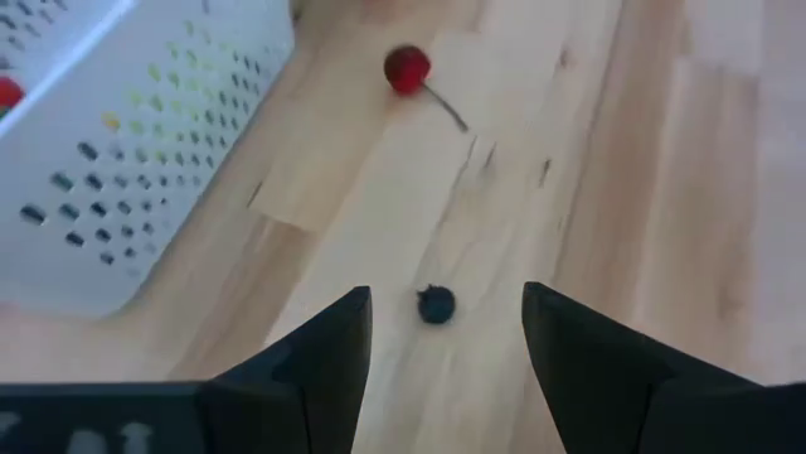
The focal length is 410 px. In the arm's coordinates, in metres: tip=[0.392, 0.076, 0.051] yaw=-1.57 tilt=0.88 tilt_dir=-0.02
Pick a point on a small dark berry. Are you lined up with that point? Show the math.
Small dark berry: at (436, 304)
Spot straight below the gripper: (430, 353)
Error right in the image ≈ 0.001 m
Error up in the image ≈ 0.015 m
Image right, in the arm's axes = (cos(yaw), sin(yaw)) = (cos(-1.57), sin(-1.57)) = (0.001, -1.000)
Image up, in the arm's axes = (-sin(yaw), cos(yaw)) = (1.000, 0.001)
Move = error right × image right + error up × image up = 0.001 × (0.001, -1.000) + 0.015 × (1.000, 0.001) = (0.015, -0.001) m
Goal = tip + move = (0.392, 0.076) + (0.015, -0.001) = (0.407, 0.075) m
Length of the move = √(0.015² + (-0.001)²) = 0.015 m
Lined up (within 0.02 m)? 0.015 < 0.02, so yes
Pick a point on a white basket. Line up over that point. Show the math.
White basket: at (120, 139)
Spot straight below the gripper: (430, 353)
Error right in the image ≈ -0.100 m
Error up in the image ≈ 0.049 m
Image right, in the arm's axes = (cos(yaw), sin(yaw)) = (cos(-1.57), sin(-1.57)) = (0.001, -1.000)
Image up, in the arm's axes = (-sin(yaw), cos(yaw)) = (1.000, 0.001)
Move = error right × image right + error up × image up = -0.100 × (0.001, -1.000) + 0.049 × (1.000, 0.001) = (0.049, 0.100) m
Goal = tip + move = (0.392, 0.076) + (0.049, 0.100) = (0.441, 0.176) m
Length of the move = √(0.049² + 0.100²) = 0.111 m
Already lined up (within 0.02 m)? 0.111 ≥ 0.02, so no
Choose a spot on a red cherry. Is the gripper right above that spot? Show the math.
Red cherry: at (406, 69)
Spot straight below the gripper: (430, 353)
Error right in the image ≈ -0.011 m
Error up in the image ≈ 0.130 m
Image right, in the arm's axes = (cos(yaw), sin(yaw)) = (cos(-1.57), sin(-1.57)) = (0.001, -1.000)
Image up, in the arm's axes = (-sin(yaw), cos(yaw)) = (1.000, 0.001)
Move = error right × image right + error up × image up = -0.011 × (0.001, -1.000) + 0.130 × (1.000, 0.001) = (0.130, 0.011) m
Goal = tip + move = (0.392, 0.076) + (0.130, 0.011) = (0.522, 0.087) m
Length of the move = √(0.130² + 0.011²) = 0.130 m
Lined up (within 0.02 m)? 0.130 ≥ 0.02, so no
